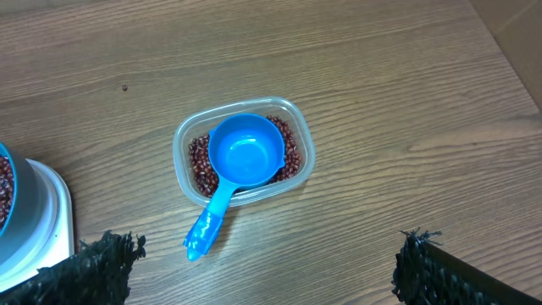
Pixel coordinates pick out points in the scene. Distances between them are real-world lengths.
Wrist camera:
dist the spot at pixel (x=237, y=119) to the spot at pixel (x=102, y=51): 27cm.
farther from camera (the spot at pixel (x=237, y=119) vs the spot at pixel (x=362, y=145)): The spot at pixel (x=362, y=145).
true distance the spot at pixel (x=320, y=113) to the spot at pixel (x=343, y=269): 22cm.
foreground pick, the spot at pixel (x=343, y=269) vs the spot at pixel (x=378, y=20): The spot at pixel (x=343, y=269).
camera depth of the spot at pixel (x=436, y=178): 40cm.
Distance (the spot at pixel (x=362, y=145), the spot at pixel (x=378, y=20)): 25cm.
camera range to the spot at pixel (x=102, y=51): 42cm.
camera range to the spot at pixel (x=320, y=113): 42cm.
